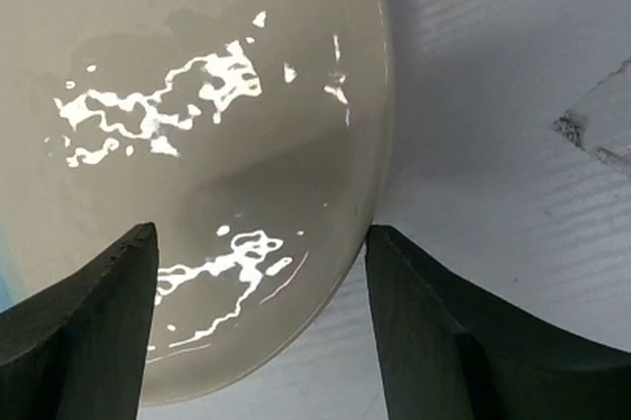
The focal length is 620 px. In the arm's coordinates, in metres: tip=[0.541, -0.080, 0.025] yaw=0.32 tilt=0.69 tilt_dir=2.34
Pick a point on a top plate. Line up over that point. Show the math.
Top plate: pixel (72, 5)
Spot straight below the gripper: (284, 214)
Error right in the image ≈ -0.058 m
Error up in the image ≈ 0.056 m
Image right, in the arm's axes = (cos(yaw), sin(yaw)) = (cos(0.32), sin(0.32)) = (0.949, 0.315)
Image up, in the arm's axes = (-sin(yaw), cos(yaw)) = (-0.315, 0.949)
Move = error right × image right + error up × image up = -0.058 × (0.949, 0.315) + 0.056 × (-0.315, 0.949) = (-0.073, 0.035) m
Goal = tip + move = (0.541, -0.080) + (-0.073, 0.035) = (0.468, -0.045) m
Distance to move = √((-0.073)² + 0.035²) = 0.081 m
Lined up to begin with (within 0.02 m)? 0.081 ≥ 0.02, so no
